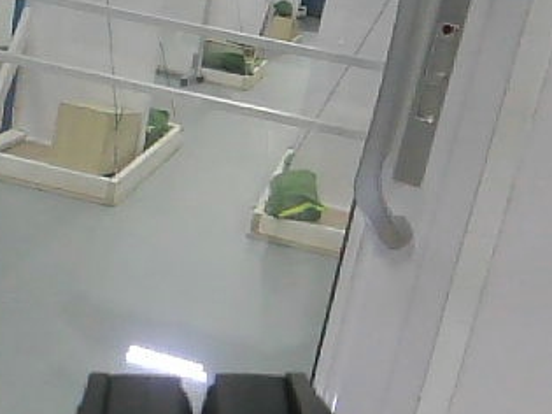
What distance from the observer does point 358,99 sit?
32.57 inches

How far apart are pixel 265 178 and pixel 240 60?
0.387 ft

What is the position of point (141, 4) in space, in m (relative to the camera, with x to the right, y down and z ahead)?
(-0.131, -0.196, 0.830)

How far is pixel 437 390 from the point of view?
88.0 cm

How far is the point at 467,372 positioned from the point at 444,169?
205 millimetres

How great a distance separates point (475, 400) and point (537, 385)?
0.059 m

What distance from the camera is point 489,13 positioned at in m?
0.791

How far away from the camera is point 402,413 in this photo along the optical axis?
0.886m

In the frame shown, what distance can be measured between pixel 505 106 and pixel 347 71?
0.145 metres

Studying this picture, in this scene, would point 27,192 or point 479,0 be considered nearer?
point 479,0

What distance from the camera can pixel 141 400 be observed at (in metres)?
0.100

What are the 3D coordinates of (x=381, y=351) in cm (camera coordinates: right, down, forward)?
(10.3, 14.3, 87.2)

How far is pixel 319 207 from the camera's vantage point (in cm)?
86.3

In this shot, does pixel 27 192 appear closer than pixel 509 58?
No

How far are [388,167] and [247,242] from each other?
0.547 feet

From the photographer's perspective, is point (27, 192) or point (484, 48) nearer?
point (484, 48)

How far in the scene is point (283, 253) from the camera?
0.880m

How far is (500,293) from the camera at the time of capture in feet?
2.792

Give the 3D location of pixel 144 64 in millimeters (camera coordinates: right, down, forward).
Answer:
(-129, -141, 843)

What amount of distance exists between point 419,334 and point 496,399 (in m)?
0.100

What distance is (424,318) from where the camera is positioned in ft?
2.817
